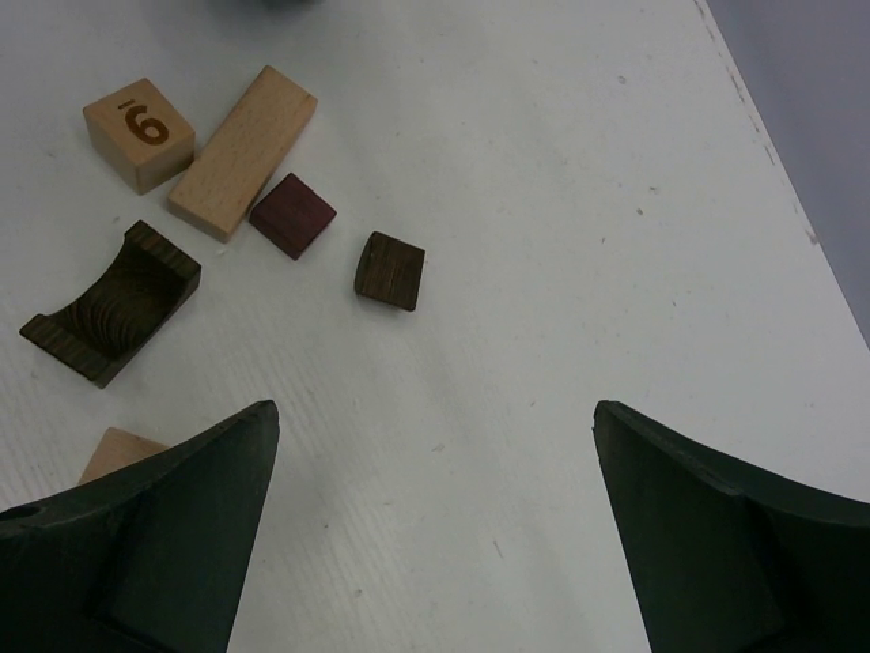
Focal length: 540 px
Operator: am I lined up on the dark brown block at [390, 264] to within 3 centimetres
Write 1 for yes and 0 for no.
Robot: 0
Operator: How far ahead, along the approach direction, is the light tan block at [249, 146] from the gripper fingers in centimeters? Roughly is fine. Just the number.
Robot: 14
Operator: How far back from the lens is the dark brown block at [390, 264] in centimeters? Roughly is fine. Just the number.
Robot: 26
Operator: Is the target, the light tan block at [249, 146], left or right of where the fingers are?
Robot: left
